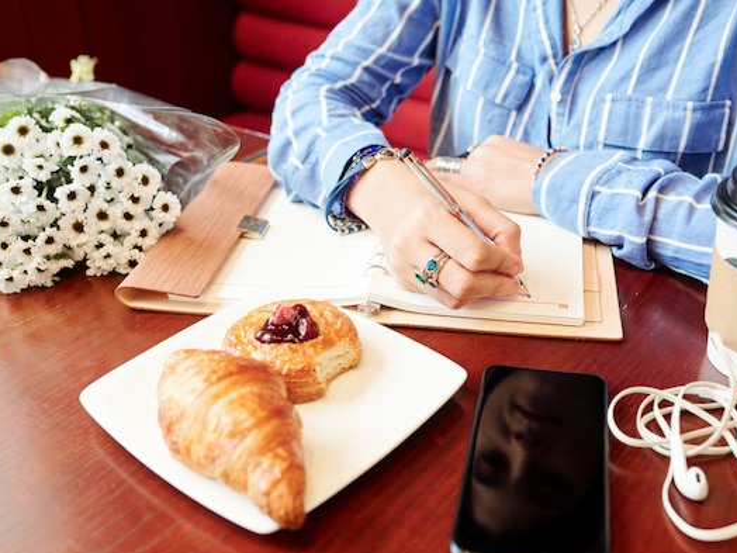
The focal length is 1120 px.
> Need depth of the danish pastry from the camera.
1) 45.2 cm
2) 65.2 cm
2) 65.2 cm
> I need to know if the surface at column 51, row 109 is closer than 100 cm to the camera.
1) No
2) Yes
2) Yes
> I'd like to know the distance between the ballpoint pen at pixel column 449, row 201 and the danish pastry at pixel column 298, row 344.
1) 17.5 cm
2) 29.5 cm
1) 17.5 cm
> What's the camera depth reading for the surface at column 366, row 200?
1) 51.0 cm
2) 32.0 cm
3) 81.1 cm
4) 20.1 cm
3) 81.1 cm
